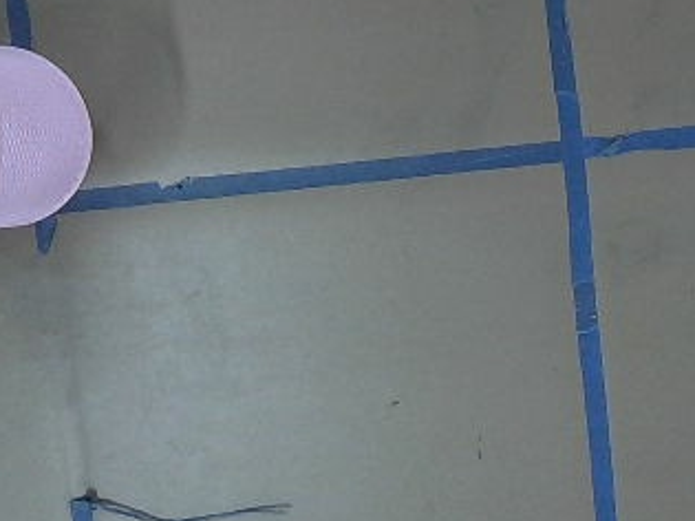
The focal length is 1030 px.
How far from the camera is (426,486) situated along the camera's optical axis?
49.4cm

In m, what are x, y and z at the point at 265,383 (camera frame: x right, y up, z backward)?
(-0.037, -0.057, -0.497)

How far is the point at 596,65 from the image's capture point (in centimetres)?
45.4

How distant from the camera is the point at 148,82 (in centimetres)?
48.4

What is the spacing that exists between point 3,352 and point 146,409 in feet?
0.24

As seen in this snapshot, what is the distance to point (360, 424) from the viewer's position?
49.4cm

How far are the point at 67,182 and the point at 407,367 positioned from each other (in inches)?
6.84

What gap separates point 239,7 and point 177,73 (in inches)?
1.64

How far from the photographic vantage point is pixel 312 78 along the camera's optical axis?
47.3cm

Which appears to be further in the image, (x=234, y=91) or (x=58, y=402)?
(x=58, y=402)

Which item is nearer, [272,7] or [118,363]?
[272,7]

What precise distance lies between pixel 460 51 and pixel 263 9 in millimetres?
91

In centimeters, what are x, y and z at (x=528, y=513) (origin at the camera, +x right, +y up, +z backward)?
(8.6, -12.0, -48.9)

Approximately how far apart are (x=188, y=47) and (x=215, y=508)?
0.22 meters

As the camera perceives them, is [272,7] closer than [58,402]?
Yes

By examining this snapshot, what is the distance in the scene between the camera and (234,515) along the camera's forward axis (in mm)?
509

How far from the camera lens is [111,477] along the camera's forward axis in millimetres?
514

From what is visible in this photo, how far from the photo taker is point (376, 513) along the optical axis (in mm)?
499

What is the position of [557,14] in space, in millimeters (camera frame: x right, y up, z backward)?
(94, 112, -453)

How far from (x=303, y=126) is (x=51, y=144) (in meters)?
0.11

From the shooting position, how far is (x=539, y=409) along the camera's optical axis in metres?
0.48
